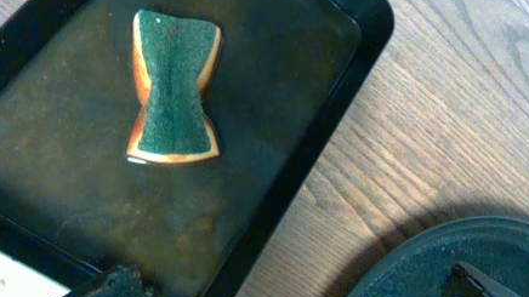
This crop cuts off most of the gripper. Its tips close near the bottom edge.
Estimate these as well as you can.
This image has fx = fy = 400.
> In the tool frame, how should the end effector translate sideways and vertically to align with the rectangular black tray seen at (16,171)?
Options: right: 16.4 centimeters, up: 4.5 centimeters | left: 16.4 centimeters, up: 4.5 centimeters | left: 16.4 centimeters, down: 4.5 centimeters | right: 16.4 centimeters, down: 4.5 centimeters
left: 16.4 centimeters, down: 4.5 centimeters
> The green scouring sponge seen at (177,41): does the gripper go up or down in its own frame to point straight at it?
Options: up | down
up
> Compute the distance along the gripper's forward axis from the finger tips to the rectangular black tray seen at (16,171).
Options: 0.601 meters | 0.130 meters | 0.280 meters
0.130 meters
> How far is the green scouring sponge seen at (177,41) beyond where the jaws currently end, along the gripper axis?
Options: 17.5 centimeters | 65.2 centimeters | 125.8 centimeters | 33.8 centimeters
17.5 centimeters
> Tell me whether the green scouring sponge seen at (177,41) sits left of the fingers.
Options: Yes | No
Yes
